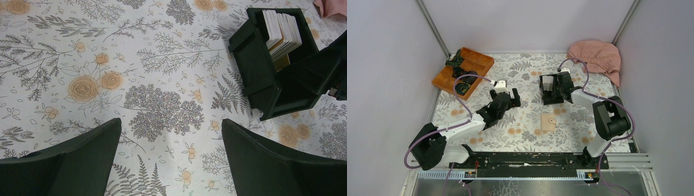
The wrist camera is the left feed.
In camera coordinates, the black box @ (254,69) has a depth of 0.299 m.
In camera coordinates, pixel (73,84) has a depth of 0.255 m.
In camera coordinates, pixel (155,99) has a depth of 0.282 m.
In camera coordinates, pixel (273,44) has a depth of 0.281 m.
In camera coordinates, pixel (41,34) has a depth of 0.262 m.
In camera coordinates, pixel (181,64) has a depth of 0.312 m.
